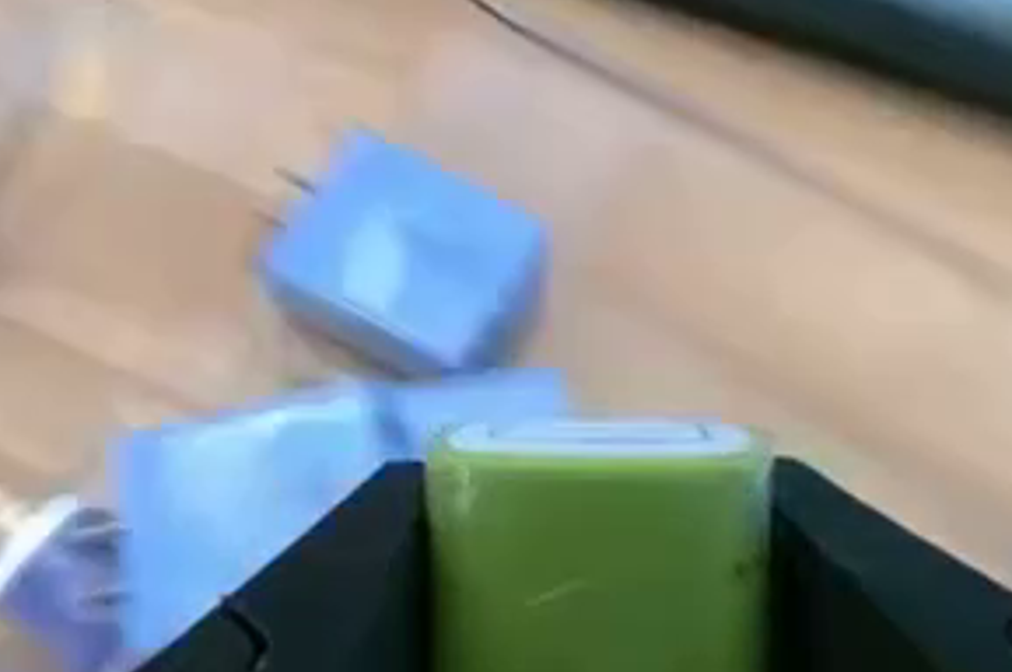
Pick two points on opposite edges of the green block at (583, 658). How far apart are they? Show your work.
True size: about 2.5 cm
Edge pixels: (435, 658), (765, 658)
Apparent size = 765 - 435 = 330 px
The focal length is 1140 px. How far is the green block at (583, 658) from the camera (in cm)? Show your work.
Distance = focal length * true size / apparent size = 1140 * 2.5 / 330 = 8.6 cm
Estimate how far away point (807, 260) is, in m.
0.309
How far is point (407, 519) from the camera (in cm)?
9.1
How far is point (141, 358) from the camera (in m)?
0.301
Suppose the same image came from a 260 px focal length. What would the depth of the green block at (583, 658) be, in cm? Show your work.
Distance = focal length * true size / apparent size = 260 * 2.5 / 330 = 2.0 cm
